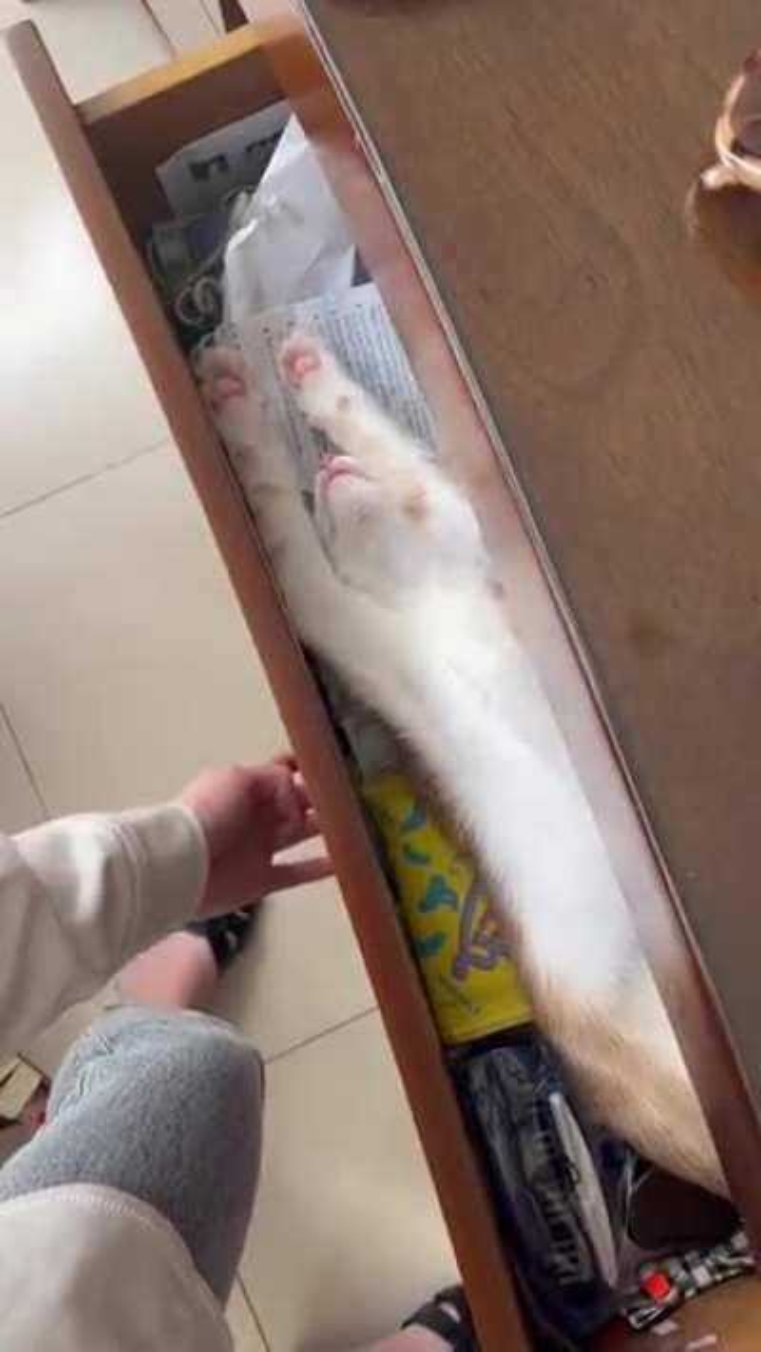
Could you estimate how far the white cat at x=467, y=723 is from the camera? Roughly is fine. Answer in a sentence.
The distance from the camera to the white cat at x=467, y=723 is 1.6 m.
